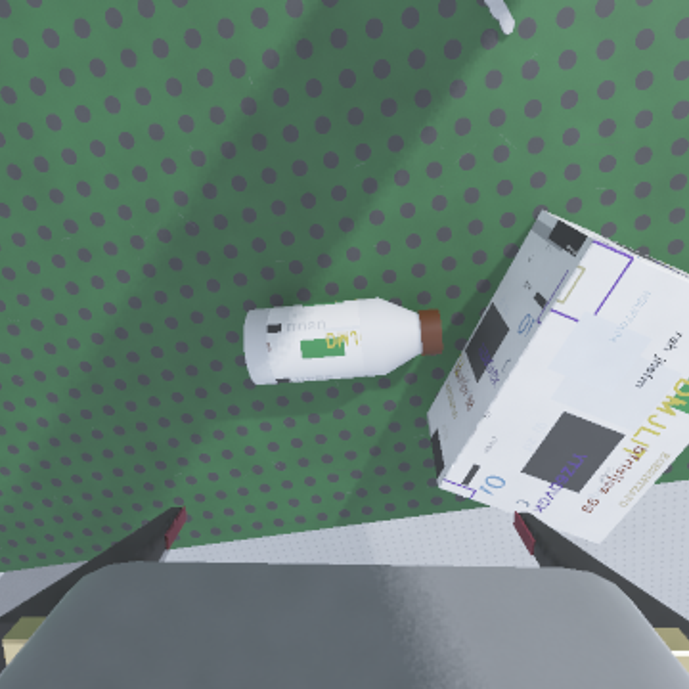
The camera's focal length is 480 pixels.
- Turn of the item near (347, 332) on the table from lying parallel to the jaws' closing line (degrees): 7
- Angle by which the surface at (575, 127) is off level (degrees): 0
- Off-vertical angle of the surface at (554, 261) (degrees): 0
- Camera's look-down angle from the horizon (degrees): 64
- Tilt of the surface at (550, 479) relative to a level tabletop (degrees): 0
